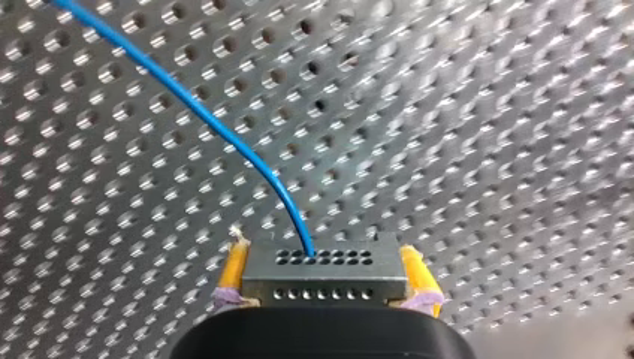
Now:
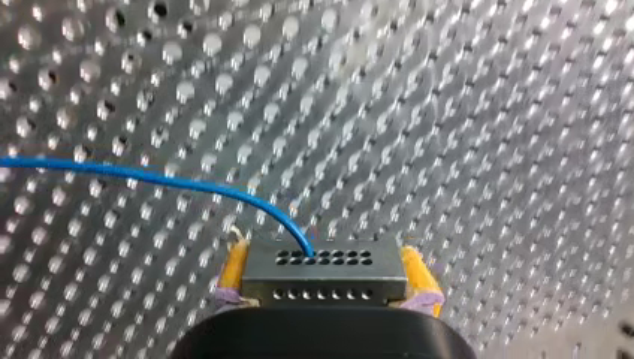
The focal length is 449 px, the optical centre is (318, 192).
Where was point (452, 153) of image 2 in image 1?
out of view
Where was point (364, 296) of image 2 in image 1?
moved
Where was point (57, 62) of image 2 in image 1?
out of view
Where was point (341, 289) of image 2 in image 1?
moved
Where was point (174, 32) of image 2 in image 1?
out of view
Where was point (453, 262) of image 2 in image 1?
out of view
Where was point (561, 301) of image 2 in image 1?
out of view
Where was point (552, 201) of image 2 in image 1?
out of view
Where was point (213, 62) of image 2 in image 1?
out of view
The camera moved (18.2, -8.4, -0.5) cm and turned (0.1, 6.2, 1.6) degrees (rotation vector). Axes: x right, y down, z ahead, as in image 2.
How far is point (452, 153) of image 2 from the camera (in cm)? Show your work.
In image 1: out of view, so can't triangulate
Depth by eye: about 26.5 cm
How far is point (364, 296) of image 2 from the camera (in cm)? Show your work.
In image 1: it moved, so can't triangulate
Depth by eye: about 12.2 cm
